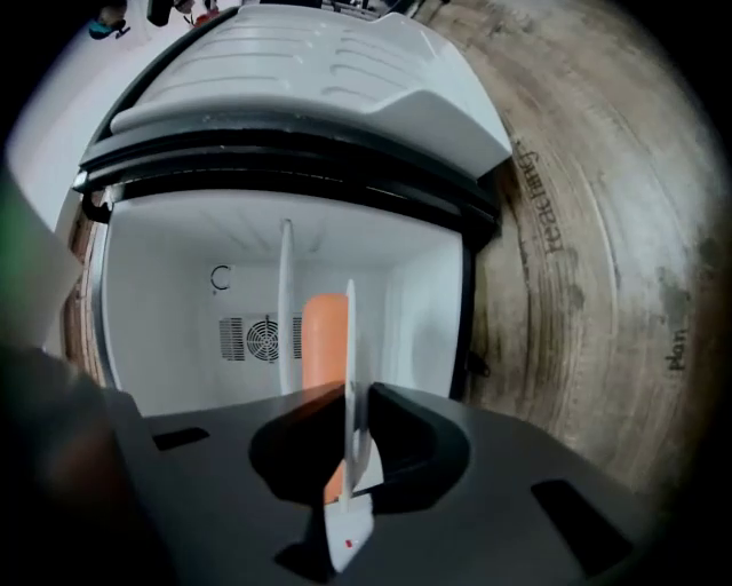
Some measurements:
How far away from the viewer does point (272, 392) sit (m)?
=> 0.311 metres
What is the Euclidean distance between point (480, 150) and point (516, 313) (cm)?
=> 19.8 centimetres
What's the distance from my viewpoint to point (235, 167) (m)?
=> 0.086 metres
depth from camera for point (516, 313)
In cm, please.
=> 18.8 centimetres
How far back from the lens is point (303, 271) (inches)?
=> 11.7 inches
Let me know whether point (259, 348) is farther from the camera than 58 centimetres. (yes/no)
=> No
